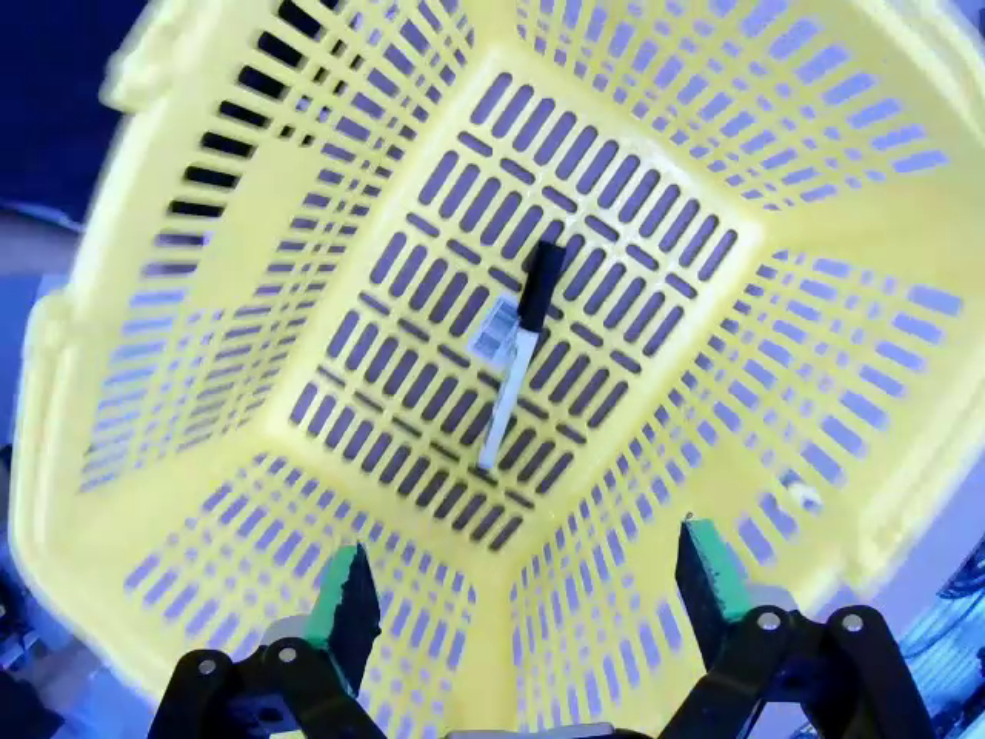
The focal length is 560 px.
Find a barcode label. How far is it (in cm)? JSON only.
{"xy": [490, 345], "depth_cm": 31.4}
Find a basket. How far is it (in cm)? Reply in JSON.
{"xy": [262, 370], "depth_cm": 29.4}
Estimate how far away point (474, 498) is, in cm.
34.2
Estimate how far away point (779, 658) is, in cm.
7.9
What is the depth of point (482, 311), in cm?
31.0
